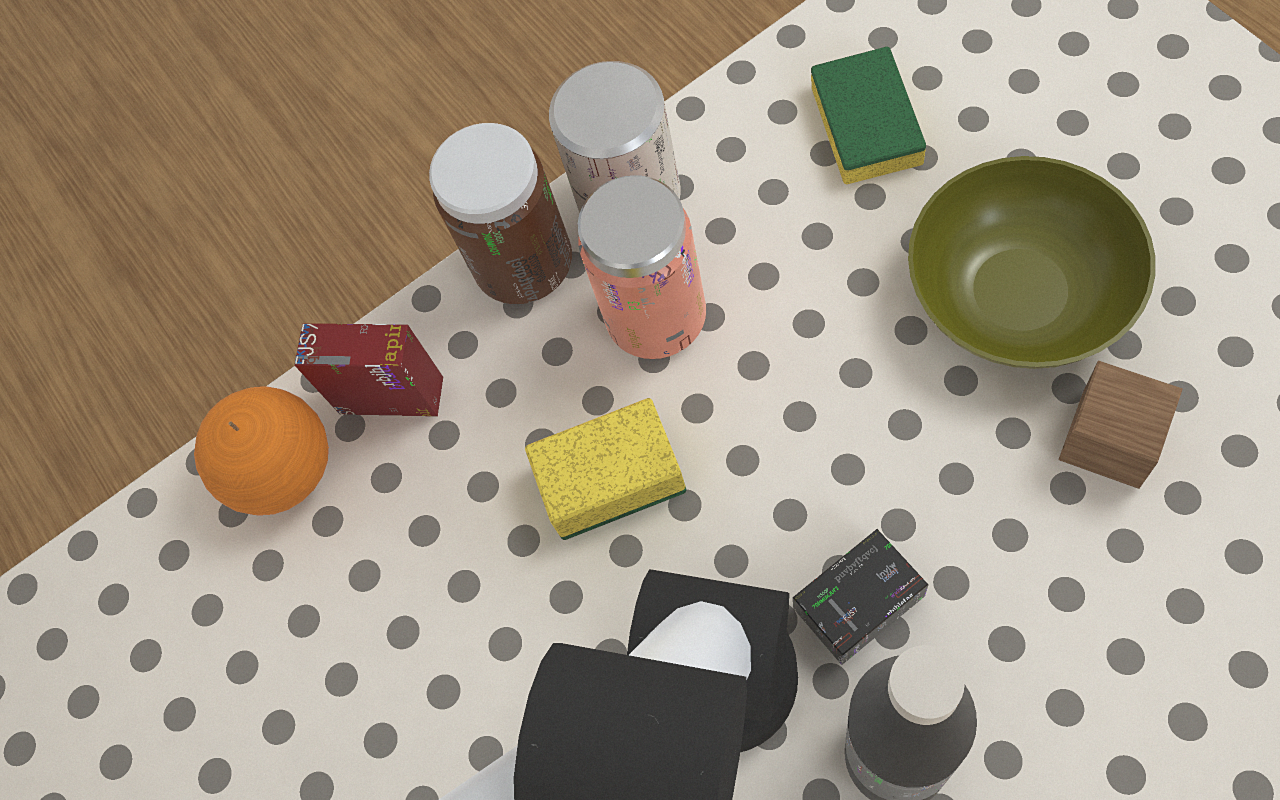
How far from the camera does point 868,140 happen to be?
34.13 inches

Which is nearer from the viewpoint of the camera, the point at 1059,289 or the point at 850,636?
the point at 850,636

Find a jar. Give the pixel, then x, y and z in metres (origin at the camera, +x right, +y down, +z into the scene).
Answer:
[501,212], at (-0.084, -0.114, 0.774)

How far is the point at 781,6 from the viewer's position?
2056 mm

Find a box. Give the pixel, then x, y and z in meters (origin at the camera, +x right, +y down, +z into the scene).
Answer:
[859, 596], at (0.128, 0.115, 0.742)

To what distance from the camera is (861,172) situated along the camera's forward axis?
34.30 inches

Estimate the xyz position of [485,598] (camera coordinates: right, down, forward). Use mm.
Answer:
(-98, 125, 802)

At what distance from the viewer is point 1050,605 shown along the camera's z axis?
0.755 meters

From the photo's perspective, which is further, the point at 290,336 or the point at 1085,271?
the point at 290,336

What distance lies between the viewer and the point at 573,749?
1.498ft

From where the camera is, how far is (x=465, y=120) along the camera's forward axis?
2051 millimetres

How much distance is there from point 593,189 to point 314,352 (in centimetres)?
20.7

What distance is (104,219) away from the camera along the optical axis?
2.070m

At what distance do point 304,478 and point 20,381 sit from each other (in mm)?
1392

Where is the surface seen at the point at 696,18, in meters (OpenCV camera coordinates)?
(0.092, -0.621, 2.069)

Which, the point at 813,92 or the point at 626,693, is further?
the point at 813,92

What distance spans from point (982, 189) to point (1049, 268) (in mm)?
68

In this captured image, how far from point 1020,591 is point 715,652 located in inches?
10.71

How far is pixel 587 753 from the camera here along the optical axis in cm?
45.6
